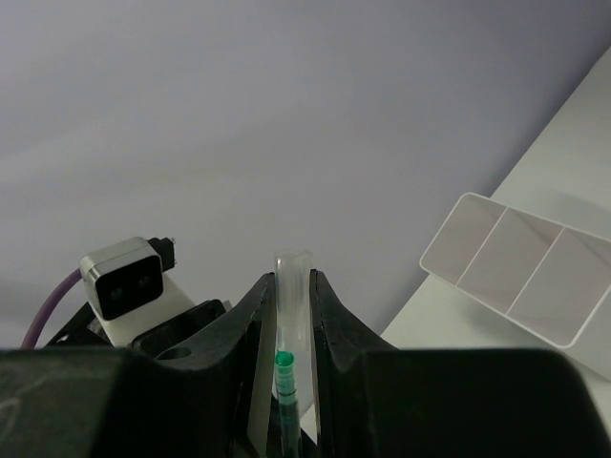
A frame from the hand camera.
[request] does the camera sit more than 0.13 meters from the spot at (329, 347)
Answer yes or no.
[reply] no
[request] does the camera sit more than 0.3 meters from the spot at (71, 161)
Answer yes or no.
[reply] yes
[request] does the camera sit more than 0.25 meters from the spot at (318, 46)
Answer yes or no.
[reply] yes
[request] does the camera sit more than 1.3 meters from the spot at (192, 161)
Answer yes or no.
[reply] no
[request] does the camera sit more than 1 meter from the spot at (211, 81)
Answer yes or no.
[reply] no
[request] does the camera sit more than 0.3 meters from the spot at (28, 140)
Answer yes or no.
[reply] yes
